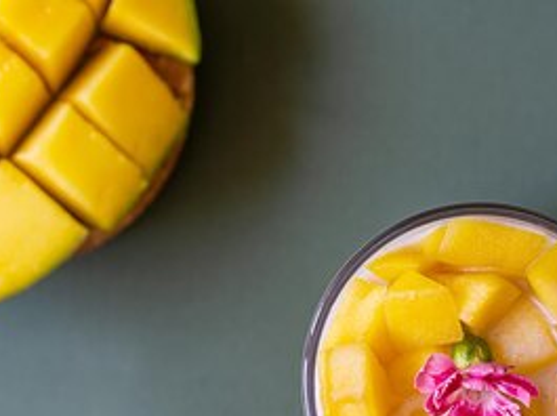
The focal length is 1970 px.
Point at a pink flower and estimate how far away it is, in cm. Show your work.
Location: (473, 400)
Opposite edges: (417, 383), (520, 412)
Size in pixels = √((520 - 417)² + (412 - 383)²) = 107 px
Real size ≈ 2.3 cm
Distance from the camera = focal length · real size / size in pixels = 1970 · 2.3 / 107 = 42.3 cm
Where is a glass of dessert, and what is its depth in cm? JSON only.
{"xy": [480, 381], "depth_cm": 41.3}
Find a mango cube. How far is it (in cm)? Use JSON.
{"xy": [15, 230], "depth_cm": 44.4}
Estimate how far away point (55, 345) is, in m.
0.483
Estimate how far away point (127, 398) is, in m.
0.482
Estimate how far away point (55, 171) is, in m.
0.443
